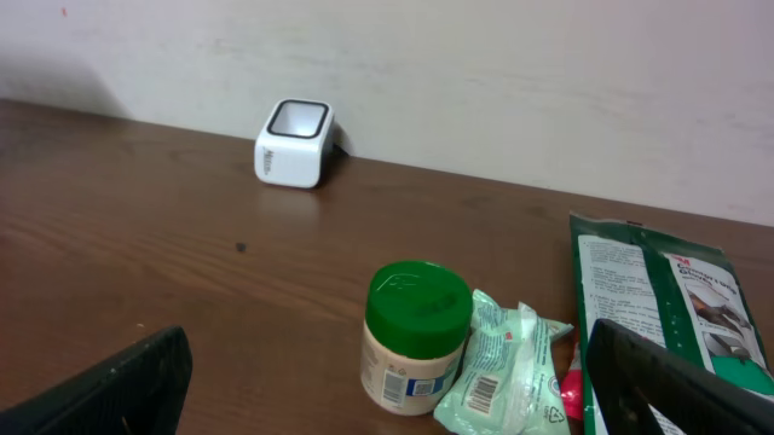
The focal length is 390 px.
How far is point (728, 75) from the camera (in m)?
0.472
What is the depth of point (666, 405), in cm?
6.9
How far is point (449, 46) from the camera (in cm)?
52.8
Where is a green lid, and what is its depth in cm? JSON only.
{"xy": [420, 301], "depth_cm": 23.5}
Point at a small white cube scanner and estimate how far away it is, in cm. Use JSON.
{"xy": [294, 143], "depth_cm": 50.3}
